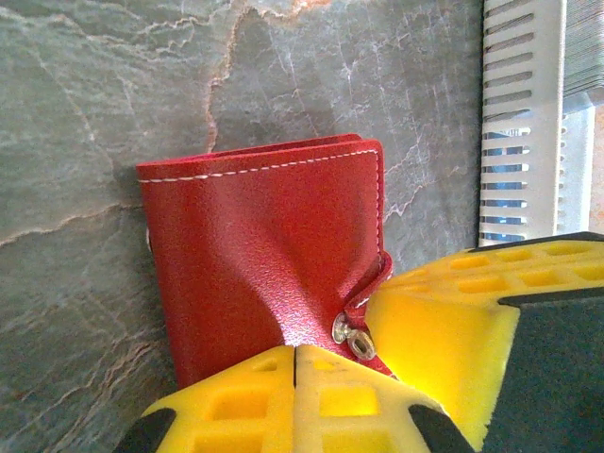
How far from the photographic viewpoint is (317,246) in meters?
0.096

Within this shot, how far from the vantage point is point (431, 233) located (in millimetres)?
182

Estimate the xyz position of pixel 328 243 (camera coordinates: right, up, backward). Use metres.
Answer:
(0.008, -0.004, -0.099)

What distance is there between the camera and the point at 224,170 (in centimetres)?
7.5

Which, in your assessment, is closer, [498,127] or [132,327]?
[132,327]

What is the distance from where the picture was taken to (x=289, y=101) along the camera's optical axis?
0.111m

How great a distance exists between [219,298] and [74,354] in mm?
31

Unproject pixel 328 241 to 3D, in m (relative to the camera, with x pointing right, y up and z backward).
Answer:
(0.008, -0.004, -0.099)

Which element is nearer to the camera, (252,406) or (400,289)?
(252,406)

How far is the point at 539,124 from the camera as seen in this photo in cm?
18.8

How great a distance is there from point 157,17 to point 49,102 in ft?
0.101

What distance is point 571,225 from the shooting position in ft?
0.855

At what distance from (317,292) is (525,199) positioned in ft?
0.513

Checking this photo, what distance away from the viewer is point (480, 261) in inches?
4.30

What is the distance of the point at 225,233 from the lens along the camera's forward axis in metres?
0.077

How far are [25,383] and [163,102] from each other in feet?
0.206

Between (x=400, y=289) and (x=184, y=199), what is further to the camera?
(x=400, y=289)
